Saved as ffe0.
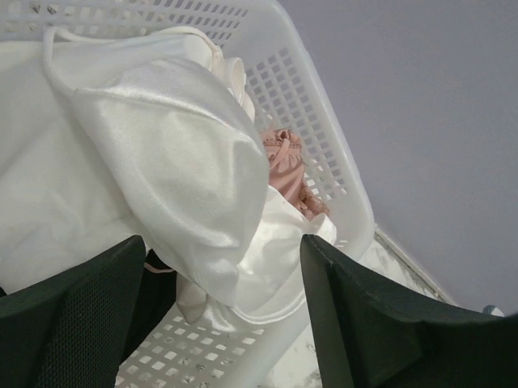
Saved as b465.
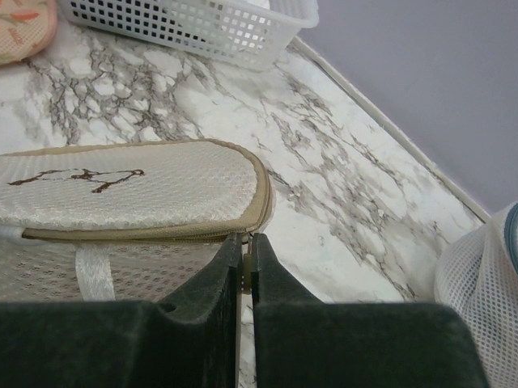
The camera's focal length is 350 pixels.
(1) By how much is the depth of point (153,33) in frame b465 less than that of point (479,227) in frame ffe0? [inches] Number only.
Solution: 5
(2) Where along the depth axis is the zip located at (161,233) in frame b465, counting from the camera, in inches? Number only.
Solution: 6
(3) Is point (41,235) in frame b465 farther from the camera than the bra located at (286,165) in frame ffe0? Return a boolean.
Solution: False
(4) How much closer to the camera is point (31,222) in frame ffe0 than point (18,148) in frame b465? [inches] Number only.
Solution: 7
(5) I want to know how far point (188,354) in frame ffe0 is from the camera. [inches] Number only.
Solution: 9
